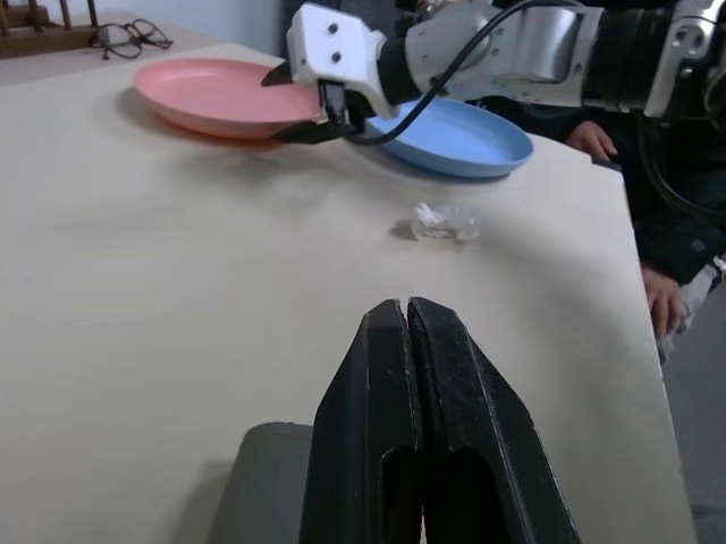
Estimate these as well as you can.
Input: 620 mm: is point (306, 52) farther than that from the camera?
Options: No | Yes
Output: No
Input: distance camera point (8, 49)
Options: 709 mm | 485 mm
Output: 485 mm
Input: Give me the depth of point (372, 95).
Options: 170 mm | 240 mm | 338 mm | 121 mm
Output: 338 mm
